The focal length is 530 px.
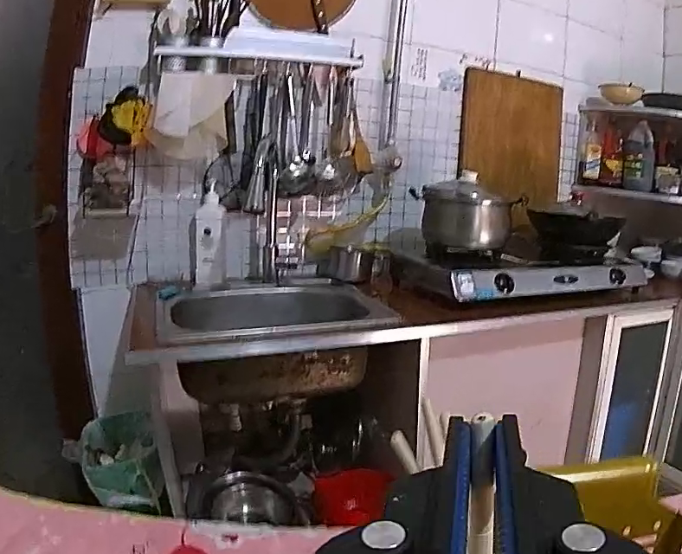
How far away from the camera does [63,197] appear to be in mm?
1349

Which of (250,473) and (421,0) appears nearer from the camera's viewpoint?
(250,473)

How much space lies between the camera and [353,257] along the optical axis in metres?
1.535

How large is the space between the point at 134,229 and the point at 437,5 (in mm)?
1163

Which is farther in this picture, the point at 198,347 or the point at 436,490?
the point at 198,347

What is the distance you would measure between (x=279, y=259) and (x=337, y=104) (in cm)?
47.3

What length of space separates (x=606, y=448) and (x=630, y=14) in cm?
180.8

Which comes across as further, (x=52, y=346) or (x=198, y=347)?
(x=52, y=346)

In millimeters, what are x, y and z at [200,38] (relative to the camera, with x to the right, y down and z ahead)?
(-410, -630, 1315)

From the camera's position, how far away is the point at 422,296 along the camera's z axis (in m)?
1.357

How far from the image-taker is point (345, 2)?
58.30 inches

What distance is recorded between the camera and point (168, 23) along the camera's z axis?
4.267 feet

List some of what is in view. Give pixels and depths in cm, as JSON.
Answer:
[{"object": "yellow slotted utensil basket", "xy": [599, 480], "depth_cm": 25.7}, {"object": "pot", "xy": [469, 219], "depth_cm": 133.3}, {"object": "steel sink", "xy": [270, 310], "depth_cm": 122.8}]

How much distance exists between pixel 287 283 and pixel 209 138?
44.8cm

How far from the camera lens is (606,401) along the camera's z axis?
1398mm

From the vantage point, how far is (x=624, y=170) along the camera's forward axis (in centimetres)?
181.3

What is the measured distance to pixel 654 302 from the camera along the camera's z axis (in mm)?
1390

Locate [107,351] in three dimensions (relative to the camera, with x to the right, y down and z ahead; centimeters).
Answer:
(-70.0, 20.2, 146.4)
